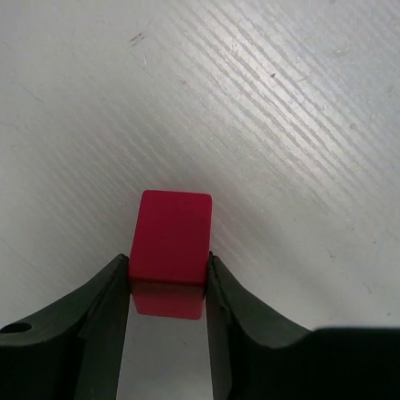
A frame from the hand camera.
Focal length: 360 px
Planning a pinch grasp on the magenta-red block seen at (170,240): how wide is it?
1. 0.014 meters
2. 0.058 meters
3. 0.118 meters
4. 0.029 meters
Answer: 4
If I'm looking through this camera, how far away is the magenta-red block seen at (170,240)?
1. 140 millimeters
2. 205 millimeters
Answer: 1
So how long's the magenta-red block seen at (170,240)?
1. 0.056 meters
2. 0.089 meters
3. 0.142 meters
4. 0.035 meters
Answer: 1
